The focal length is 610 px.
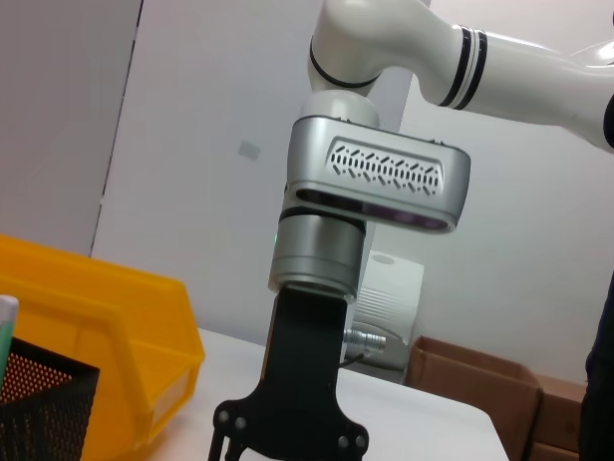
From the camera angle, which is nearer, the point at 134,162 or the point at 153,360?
the point at 153,360

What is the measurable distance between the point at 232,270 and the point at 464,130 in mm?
2217

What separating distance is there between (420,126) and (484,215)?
1.706 feet

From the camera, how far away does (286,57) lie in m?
0.861

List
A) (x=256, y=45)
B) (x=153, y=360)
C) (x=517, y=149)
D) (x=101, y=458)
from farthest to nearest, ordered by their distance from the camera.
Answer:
(x=517, y=149)
(x=256, y=45)
(x=153, y=360)
(x=101, y=458)

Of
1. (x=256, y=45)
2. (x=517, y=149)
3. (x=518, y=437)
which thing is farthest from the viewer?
(x=517, y=149)

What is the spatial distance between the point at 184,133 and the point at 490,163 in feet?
7.408

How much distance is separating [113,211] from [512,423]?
2136 mm

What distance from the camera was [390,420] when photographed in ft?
2.212

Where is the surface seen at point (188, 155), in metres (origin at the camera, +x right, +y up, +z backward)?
(-0.171, 0.109, -0.878)

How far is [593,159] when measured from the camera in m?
2.846

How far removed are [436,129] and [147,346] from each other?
2522 mm

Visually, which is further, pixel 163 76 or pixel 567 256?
pixel 567 256

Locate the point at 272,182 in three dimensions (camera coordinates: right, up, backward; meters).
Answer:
(-0.050, 0.070, -0.875)

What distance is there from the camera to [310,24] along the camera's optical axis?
33.72 inches

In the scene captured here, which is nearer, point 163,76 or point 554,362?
point 163,76

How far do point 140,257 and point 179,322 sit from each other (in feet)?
1.268

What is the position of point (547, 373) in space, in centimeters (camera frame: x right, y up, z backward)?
(114.8, -68.4, -293.3)

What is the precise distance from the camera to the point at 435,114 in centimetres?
286.4

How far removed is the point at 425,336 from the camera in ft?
9.515

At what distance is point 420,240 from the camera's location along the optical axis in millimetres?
2916

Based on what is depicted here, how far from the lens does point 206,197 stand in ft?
2.891

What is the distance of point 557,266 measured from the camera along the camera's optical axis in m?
2.898
